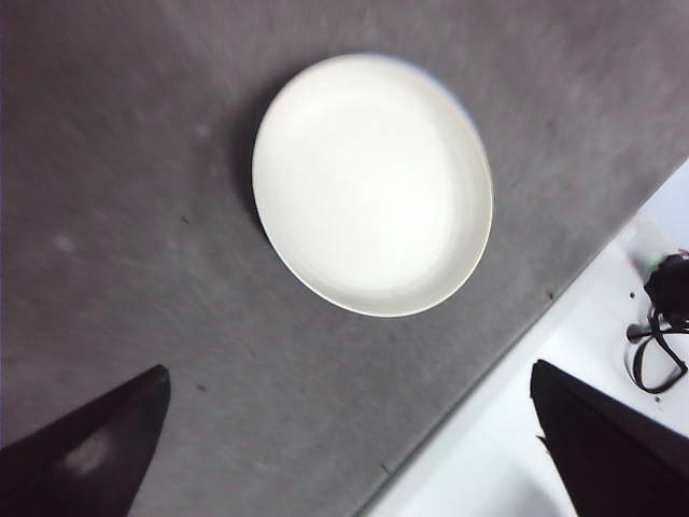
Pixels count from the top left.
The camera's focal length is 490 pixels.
From where the picture was taken, point (x=488, y=453) is about 42.3cm away.
Between point (x=264, y=252) and point (x=664, y=41), the greater distance from the camera belongs to point (x=664, y=41).
Measured from the camera, point (x=285, y=415) is 37.2cm away.
